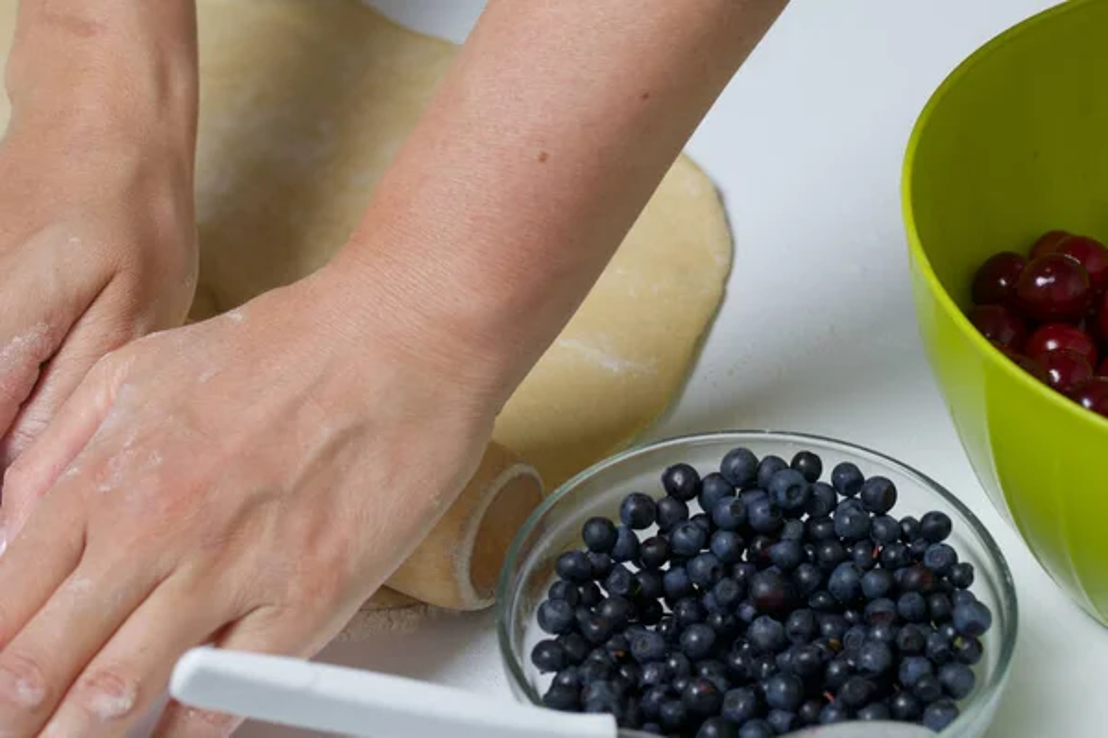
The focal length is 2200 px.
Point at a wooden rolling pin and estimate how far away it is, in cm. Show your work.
Pixel: (473, 535)
Opposite edges: (425, 602), (523, 462)
Apparent size = sqrt((523 - 425)**2 + (602 - 462)**2) = 171 px
Real size ~ 4.9 cm
Depth = focal length * real size / apparent size = 2200 * 4.9 / 171 = 63.0 cm
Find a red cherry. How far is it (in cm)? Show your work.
Pixel: (1053, 290)
Opposite edges: (1016, 290), (1092, 290)
Apparent size = 1092 - 1016 = 76 px
Real size ~ 2.2 cm
Depth = focal length * real size / apparent size = 2200 * 2.2 / 76 = 63.7 cm
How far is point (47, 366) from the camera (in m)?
0.647
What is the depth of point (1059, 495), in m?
0.573
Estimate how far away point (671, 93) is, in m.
0.577
